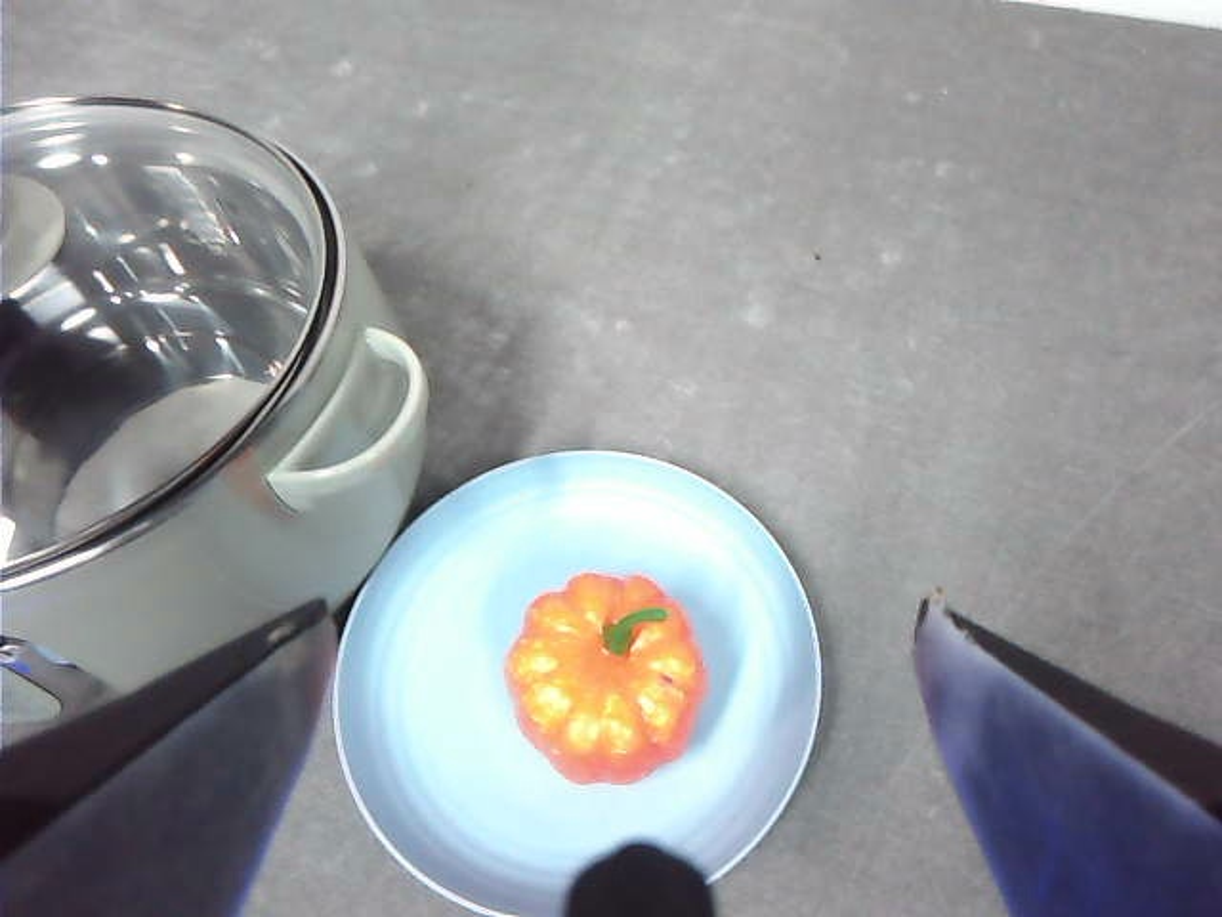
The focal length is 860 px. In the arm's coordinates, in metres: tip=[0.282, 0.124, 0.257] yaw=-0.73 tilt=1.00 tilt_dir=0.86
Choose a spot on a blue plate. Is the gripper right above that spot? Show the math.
Blue plate: at (461, 797)
Going straight down, the gripper lands at: (635, 893)
Offset right in the picture ≈ -0.072 m
Offset up in the picture ≈ 0.035 m
Picture right, in the arm's axes = (cos(yaw), sin(yaw)) = (cos(-0.73), sin(-0.73)) = (0.745, -0.667)
Picture up, in the arm's axes = (-sin(yaw), cos(yaw)) = (0.667, 0.745)
Move = offset right · picture right + offset up · picture up = -0.072 · (0.745, -0.667) + 0.035 · (0.667, 0.745) = (-0.030, 0.074) m
Target = tip + move = (0.282, 0.124) + (-0.030, 0.074) = (0.252, 0.198) m
Distance to move = √((-0.030)² + 0.074²) = 0.080 m
Lined up (within 0.02 m)? 0.080 ≥ 0.02, so no
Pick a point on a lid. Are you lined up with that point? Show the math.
Lid: at (163, 268)
Going straight down, the gripper lands at: (635, 893)
Offset right in the picture ≈ -0.229 m
Offset up in the picture ≈ 0.259 m
Picture right, in the arm's axes = (cos(yaw), sin(yaw)) = (cos(-0.73), sin(-0.73)) = (0.745, -0.667)
Picture up, in the arm's axes = (-sin(yaw), cos(yaw)) = (0.667, 0.745)
Move = offset right · picture right + offset up · picture up = -0.229 · (0.745, -0.667) + 0.259 · (0.667, 0.745) = (0.002, 0.346) m
Target = tip + move = (0.282, 0.124) + (0.002, 0.346) = (0.284, 0.470) m
Distance to move = √(0.002² + 0.346²) = 0.346 m
Lined up (within 0.02 m)? 0.346 ≥ 0.02, so no
